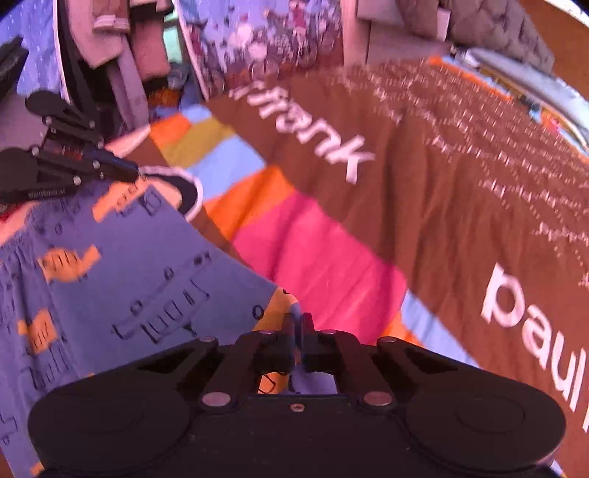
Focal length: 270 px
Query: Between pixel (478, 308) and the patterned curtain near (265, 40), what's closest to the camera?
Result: Pixel (478, 308) is nearer.
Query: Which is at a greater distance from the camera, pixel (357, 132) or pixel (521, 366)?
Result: That's pixel (357, 132).
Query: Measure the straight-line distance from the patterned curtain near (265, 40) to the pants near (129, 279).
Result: The distance is about 834 millimeters.
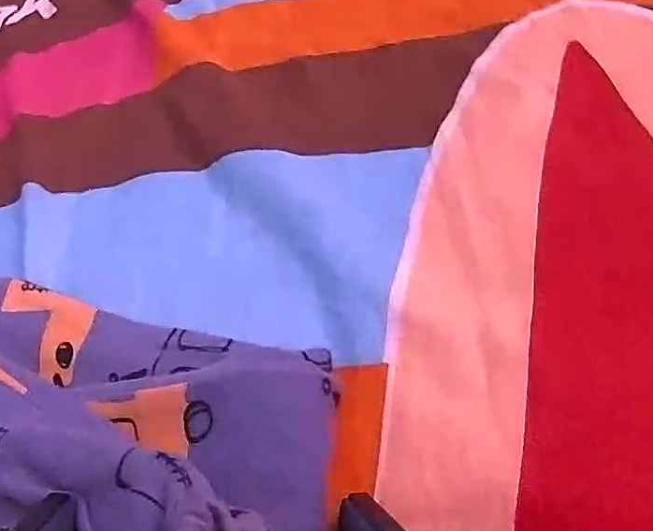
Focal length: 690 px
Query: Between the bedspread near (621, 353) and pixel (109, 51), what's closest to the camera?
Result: The bedspread near (621, 353) is nearer.
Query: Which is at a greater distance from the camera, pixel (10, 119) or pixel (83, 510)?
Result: That's pixel (10, 119).
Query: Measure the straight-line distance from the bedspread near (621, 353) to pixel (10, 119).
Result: The distance is about 325 millimeters.
